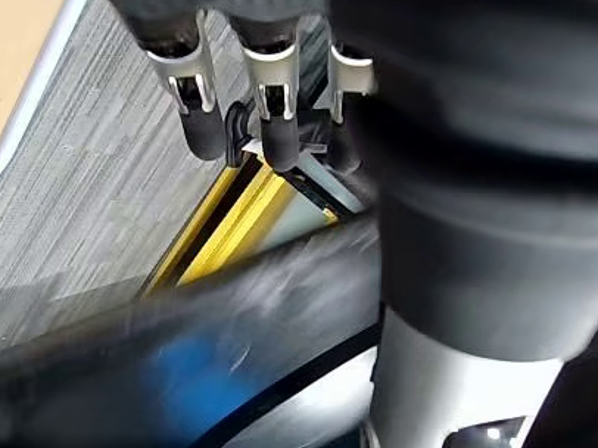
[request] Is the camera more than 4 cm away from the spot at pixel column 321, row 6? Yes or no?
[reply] Yes.
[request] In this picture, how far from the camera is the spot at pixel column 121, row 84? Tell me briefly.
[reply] Roughly 116.8 cm.
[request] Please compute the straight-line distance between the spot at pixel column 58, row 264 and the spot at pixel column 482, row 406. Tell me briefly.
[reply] Roughly 156.2 cm in a straight line.
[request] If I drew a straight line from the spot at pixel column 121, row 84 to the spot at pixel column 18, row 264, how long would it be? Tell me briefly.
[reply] About 56.7 cm.
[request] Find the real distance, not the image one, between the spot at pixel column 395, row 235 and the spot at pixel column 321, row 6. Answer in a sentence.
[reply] My estimate is 3.5 cm.
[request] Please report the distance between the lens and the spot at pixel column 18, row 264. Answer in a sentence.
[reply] It's 127.3 cm away.
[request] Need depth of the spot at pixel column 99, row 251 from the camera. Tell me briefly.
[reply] 157.2 cm.
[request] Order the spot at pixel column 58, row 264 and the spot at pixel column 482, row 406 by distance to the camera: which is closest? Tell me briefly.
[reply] The spot at pixel column 482, row 406, I think.
